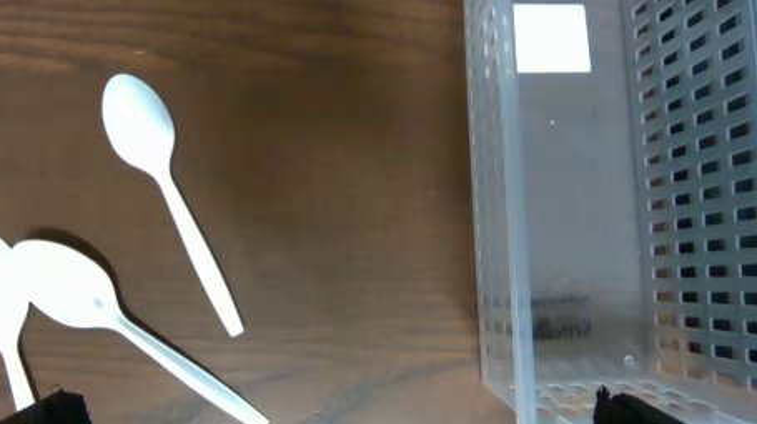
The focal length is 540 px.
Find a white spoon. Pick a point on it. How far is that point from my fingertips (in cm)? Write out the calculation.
Where the fingertips would meet: pixel (331, 422), depth ≈ 9.5 cm
White spoon: pixel (64, 280), depth ≈ 30.0 cm
Forward = object depth − fingertip depth = 30.0 − 9.5 = 20.5 cm
Right of the fingertips ≈ -15.1 cm
Down from the fingertips ≈ -0.7 cm
Distance = √(forward² + right² + down²) = √(20.5² + (-15.1)² + (-0.7)²) = 25.5 cm
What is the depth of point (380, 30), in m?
0.333
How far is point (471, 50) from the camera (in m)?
0.326
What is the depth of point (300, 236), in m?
0.316
